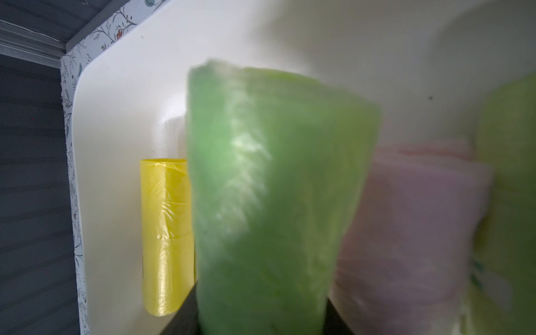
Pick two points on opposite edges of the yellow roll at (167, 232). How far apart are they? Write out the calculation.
Actual size ≈ 12.4 cm
Opposite edges: (166, 159), (169, 313)
Apparent size = sqrt((169 - 166)^2 + (313 - 159)^2) = 154 px
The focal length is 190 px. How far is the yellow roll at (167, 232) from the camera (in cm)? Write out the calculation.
Distance from the camera = focal length * actual size / apparent size = 190 * 12.4 / 154 = 15.3 cm
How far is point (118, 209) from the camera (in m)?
0.176
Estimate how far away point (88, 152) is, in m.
0.164
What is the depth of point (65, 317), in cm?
46.3
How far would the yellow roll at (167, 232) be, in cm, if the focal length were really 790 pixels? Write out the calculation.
Distance from the camera = focal length * actual size / apparent size = 790 * 12.4 / 154 = 63.6 cm
